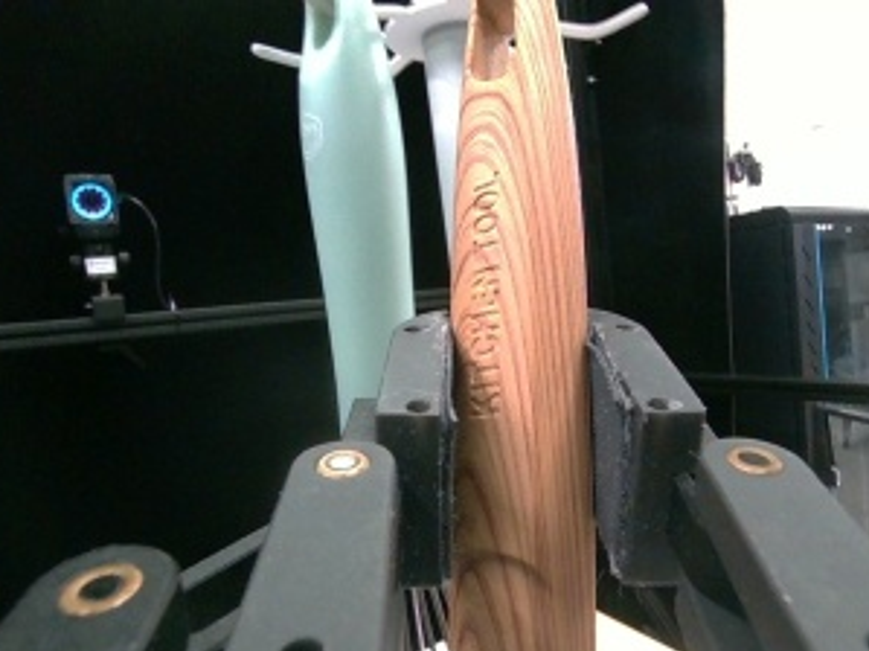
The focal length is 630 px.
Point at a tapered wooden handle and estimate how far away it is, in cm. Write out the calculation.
Location: (524, 530)
Opposite edges: (454, 334), (585, 334)
Size in the image = 585 − 454 = 131 px
Real size ≈ 2.0 cm
Distance = focal length × real size ÷ size in the image = 630 × 2.0 ÷ 131 = 9.6 cm
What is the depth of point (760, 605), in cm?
5.7
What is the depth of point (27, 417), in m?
1.010
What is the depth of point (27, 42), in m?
0.963
